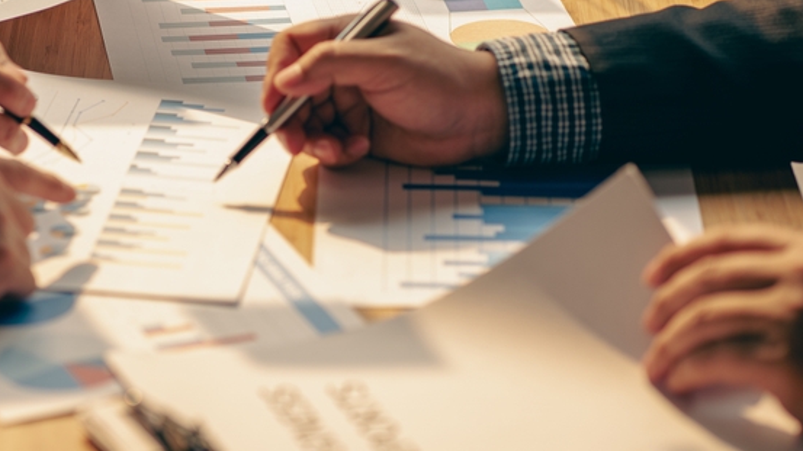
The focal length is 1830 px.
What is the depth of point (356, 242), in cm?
83.4
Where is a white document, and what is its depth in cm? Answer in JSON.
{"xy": [474, 412], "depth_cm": 71.9}
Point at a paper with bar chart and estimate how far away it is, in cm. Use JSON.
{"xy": [262, 7], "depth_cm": 103.6}
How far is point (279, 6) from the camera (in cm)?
103.5
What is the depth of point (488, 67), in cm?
90.7
